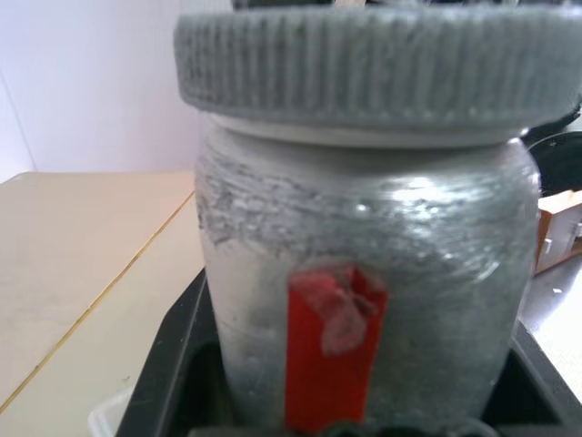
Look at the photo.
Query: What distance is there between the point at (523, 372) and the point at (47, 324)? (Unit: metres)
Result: 0.386 m
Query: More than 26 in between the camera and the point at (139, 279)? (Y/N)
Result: N
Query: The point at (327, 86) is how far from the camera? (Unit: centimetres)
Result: 4.9 cm
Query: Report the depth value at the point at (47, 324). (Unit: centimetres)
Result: 32.7 cm
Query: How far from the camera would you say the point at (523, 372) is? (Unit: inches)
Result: 2.4 in
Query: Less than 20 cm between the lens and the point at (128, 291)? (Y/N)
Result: N
